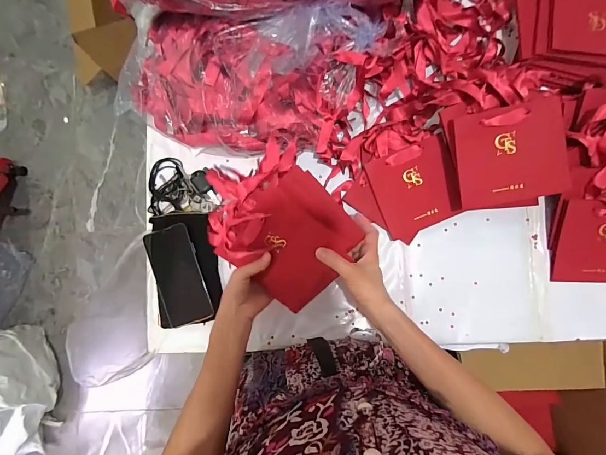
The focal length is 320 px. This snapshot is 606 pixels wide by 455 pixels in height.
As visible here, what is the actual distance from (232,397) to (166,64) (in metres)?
0.529

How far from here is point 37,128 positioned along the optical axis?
1.455 meters

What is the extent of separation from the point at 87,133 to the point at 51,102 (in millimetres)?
174

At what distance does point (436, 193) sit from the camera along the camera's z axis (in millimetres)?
541

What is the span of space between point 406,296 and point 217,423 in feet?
1.131

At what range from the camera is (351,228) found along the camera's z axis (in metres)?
0.483

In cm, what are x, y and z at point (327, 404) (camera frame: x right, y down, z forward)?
(2.3, 16.4, 29.5)

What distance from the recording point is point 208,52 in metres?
0.510

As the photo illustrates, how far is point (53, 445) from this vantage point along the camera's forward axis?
136.4 centimetres

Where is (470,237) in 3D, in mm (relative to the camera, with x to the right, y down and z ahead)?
(292, 18, 553)

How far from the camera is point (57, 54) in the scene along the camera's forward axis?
1478 mm

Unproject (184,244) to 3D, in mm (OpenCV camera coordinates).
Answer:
(-202, 29, 542)

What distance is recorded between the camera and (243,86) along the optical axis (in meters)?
0.532

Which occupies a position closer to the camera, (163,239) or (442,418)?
(442,418)

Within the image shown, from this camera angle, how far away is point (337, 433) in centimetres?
25.3

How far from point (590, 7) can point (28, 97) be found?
195.6cm

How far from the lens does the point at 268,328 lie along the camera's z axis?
0.553m

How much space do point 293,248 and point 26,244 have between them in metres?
1.545

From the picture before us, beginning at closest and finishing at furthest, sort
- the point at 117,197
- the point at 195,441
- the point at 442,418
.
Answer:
the point at 442,418
the point at 195,441
the point at 117,197

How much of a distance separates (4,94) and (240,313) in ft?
5.653

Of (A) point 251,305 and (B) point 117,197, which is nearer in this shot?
(A) point 251,305

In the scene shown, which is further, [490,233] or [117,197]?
[117,197]

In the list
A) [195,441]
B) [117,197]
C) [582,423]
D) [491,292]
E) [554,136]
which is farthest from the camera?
[117,197]
